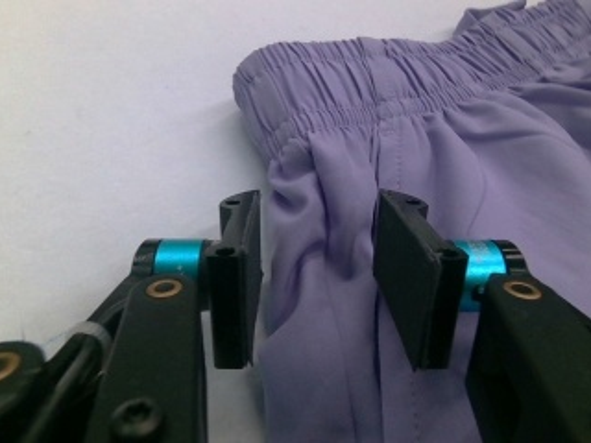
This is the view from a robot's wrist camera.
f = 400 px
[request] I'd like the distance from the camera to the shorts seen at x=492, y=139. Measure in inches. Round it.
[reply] The shorts seen at x=492, y=139 sits about 6 in away.
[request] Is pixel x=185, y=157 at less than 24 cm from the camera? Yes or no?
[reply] yes
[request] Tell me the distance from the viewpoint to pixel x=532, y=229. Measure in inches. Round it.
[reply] I'd say 5 in.
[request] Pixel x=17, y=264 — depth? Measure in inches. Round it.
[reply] 4 in or so.
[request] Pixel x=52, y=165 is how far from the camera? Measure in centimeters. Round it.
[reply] 12 cm from the camera.
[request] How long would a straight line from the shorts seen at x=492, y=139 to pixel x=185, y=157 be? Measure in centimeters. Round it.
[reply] I get 11 cm.
